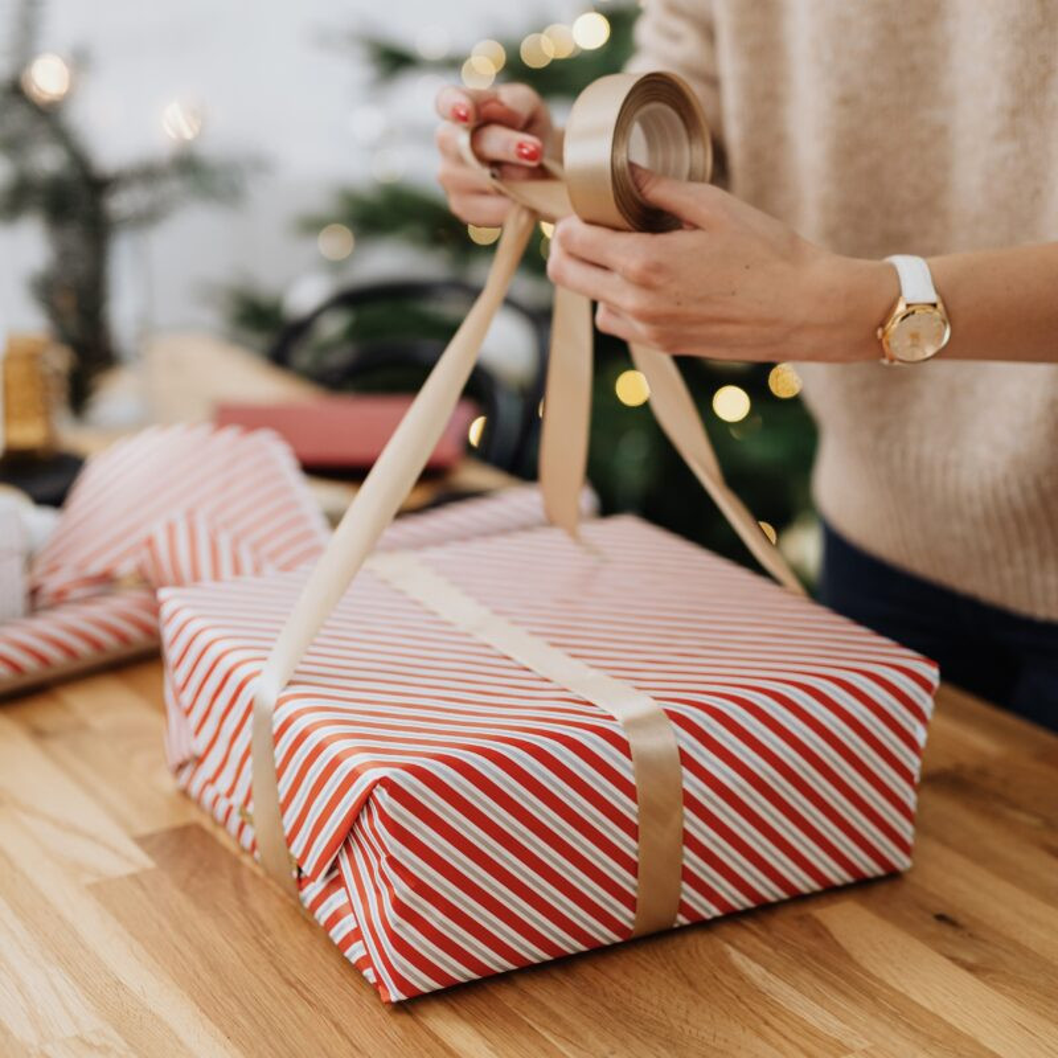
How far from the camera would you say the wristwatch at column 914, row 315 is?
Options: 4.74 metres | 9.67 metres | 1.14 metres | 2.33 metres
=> 1.14 metres
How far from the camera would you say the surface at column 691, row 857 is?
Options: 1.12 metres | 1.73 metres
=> 1.12 metres
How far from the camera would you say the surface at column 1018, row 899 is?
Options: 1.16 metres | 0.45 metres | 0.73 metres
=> 1.16 metres
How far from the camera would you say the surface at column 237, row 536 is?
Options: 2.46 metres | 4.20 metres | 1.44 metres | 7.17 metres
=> 1.44 metres
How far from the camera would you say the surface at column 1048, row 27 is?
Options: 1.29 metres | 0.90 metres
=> 1.29 metres
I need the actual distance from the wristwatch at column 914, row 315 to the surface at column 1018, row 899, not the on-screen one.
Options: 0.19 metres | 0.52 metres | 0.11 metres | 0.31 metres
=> 0.31 metres
